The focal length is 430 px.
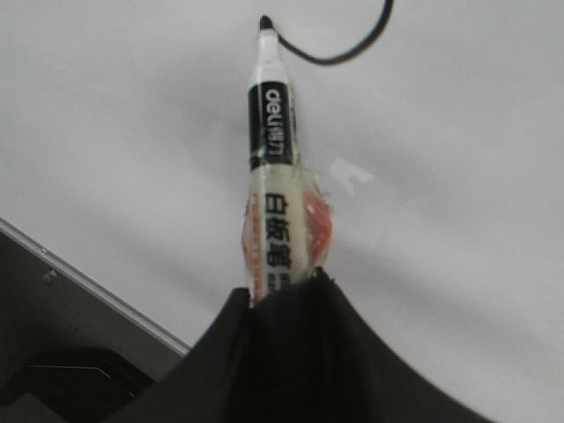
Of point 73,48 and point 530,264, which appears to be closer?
point 530,264

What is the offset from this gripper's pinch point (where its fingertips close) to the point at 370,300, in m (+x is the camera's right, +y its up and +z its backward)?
(0.041, -0.016, -0.091)

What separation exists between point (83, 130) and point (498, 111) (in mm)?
195

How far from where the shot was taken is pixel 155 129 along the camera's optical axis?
20.5 cm

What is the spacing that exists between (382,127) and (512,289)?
3.21 inches

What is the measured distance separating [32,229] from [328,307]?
29.1 centimetres

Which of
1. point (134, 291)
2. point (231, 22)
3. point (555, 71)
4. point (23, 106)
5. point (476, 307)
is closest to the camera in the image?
point (555, 71)

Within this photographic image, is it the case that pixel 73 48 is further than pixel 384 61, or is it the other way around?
pixel 73 48

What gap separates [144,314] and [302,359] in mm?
267

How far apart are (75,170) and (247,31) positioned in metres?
0.151

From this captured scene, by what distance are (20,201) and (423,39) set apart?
0.932 feet

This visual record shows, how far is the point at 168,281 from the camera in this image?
279mm

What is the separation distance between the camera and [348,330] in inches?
3.39

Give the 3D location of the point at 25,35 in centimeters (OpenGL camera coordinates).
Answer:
(-12.0, 7.8, -20.7)

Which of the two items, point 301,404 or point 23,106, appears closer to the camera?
point 301,404

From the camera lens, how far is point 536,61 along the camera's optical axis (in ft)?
0.399

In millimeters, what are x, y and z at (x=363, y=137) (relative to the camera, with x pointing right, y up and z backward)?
(31, 24, -159)

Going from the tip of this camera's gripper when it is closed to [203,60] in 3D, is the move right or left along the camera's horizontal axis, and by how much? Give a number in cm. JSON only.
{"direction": "left", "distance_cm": 3.3}

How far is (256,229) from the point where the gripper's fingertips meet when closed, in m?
0.026

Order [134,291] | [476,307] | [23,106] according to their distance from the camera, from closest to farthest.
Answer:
[476,307] → [23,106] → [134,291]

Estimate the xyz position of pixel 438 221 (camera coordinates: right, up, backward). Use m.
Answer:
(0.061, -0.008, -0.166)

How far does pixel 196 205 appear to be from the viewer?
0.224 metres

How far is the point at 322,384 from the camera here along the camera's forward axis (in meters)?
0.071

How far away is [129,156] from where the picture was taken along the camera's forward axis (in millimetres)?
225

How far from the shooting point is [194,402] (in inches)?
2.60

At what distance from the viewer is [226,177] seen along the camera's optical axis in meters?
0.202

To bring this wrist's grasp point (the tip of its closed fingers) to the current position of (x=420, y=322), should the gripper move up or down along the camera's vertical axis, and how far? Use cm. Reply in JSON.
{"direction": "down", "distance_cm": 2.4}
